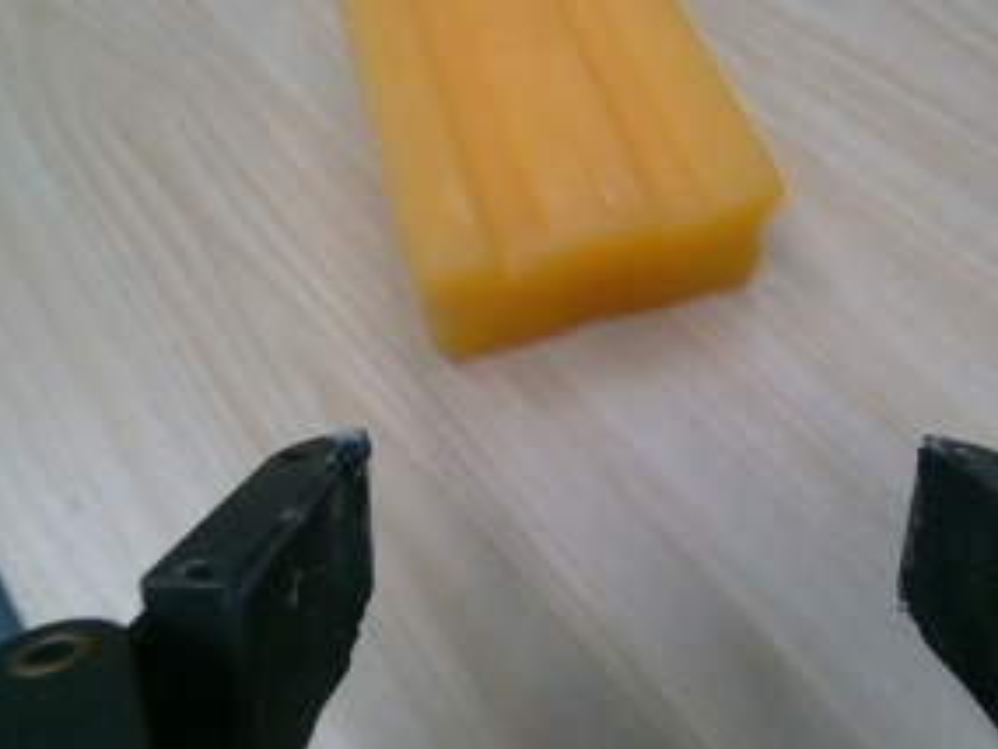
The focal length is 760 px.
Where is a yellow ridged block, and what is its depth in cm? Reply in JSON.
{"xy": [583, 180], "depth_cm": 14.0}
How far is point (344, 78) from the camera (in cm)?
19.7
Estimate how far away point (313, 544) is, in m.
0.077
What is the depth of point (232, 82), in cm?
19.8
